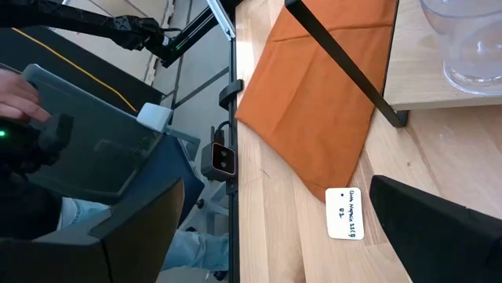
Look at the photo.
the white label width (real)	3.5 centimeters.
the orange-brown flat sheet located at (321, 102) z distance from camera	32.2 centimeters.
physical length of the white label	4.9 centimeters.
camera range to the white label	25.0 centimeters.
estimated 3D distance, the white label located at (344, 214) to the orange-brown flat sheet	14.2 centimeters.
